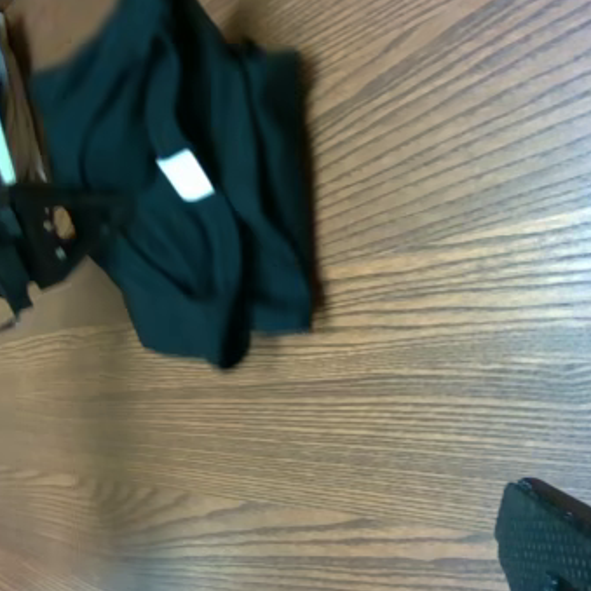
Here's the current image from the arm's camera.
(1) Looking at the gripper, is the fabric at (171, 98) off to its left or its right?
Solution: Pretty sure it's left.
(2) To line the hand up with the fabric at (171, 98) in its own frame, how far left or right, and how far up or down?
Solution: You'd move 4.1 cm to the left and 3.9 cm up.
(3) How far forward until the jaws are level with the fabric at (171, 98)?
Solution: I'd say 30.0 cm.
